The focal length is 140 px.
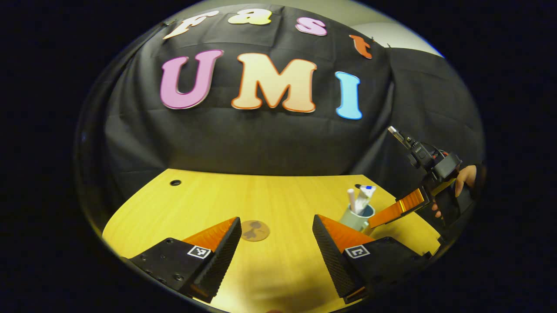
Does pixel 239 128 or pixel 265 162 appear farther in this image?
pixel 265 162

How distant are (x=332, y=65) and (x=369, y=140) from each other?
523 millimetres

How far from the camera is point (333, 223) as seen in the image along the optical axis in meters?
0.118

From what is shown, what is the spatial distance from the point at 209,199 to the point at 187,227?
0.157 meters

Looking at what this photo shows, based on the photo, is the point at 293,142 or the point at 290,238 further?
the point at 293,142

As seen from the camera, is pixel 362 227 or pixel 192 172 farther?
pixel 192 172

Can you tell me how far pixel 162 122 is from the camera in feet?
1.451

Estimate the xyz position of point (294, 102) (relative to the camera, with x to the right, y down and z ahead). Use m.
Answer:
(0.068, -0.279, 0.554)

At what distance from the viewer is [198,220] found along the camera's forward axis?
12.53 inches

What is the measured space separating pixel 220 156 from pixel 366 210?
596mm

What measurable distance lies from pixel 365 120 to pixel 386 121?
0.651ft

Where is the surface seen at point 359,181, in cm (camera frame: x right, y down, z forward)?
(46.0, 14.5, 69.1)

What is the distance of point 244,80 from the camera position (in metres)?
0.467

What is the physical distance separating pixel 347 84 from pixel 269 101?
1.393 ft

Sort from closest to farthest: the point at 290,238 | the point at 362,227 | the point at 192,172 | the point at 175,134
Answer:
the point at 362,227, the point at 290,238, the point at 175,134, the point at 192,172

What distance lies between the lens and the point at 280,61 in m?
0.471

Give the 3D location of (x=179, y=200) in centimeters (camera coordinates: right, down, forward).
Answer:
(-34.7, 16.3, 37.9)

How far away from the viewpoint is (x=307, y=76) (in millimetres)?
519

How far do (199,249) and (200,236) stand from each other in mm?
28

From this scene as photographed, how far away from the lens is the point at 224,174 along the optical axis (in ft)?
2.057

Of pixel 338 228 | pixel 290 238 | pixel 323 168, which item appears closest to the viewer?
pixel 338 228

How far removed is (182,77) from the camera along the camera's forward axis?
38.1 cm

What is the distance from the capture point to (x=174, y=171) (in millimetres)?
562
